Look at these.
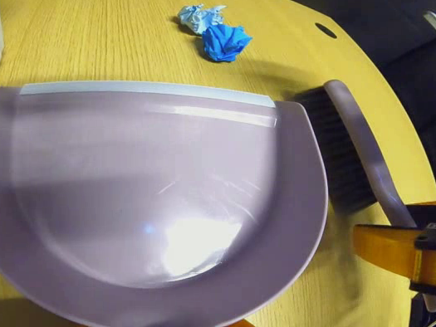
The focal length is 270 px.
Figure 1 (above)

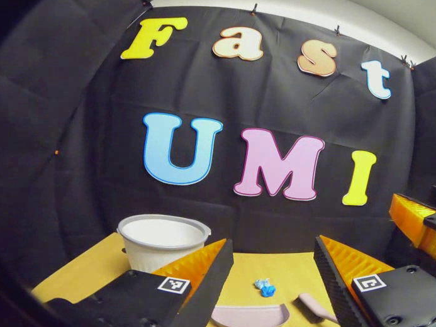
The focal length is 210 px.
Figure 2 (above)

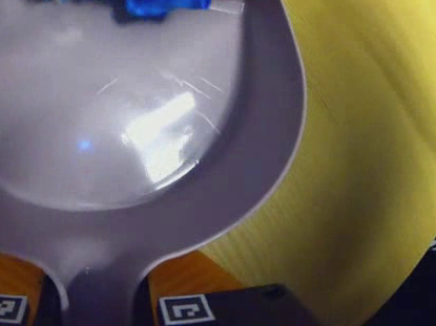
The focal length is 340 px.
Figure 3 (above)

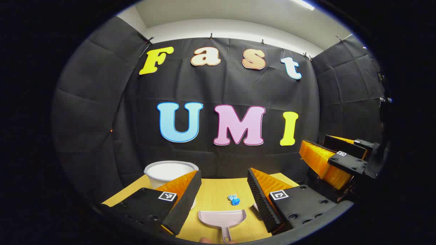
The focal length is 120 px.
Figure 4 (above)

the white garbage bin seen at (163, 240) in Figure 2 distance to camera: 55.0 centimeters.
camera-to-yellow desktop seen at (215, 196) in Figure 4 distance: 52.8 centimeters.
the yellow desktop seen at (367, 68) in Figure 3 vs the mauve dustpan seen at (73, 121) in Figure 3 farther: The yellow desktop.
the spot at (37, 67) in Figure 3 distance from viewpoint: 12.5 centimeters.
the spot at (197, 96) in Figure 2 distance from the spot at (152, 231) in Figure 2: 59.8 centimeters.
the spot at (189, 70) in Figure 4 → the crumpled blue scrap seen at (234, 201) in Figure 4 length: 99.2 centimeters.
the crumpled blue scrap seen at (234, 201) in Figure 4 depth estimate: 44.6 centimeters.
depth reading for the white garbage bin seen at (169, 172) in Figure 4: 49.1 centimeters.
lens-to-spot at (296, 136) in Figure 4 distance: 77.9 centimeters.
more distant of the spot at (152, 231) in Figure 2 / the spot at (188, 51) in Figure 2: The spot at (188, 51) in Figure 2.
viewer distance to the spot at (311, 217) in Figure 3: 21.9 centimeters.
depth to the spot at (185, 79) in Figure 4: 76.2 centimeters.
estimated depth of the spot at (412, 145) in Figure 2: 75.3 centimeters.
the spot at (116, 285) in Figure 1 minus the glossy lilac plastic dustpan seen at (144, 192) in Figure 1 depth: -2.8 centimeters.
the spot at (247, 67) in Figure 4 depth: 79.4 centimeters.
